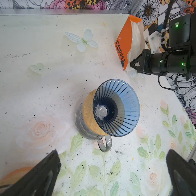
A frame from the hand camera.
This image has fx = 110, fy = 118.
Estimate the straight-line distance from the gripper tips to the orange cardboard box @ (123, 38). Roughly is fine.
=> About 41 centimetres.
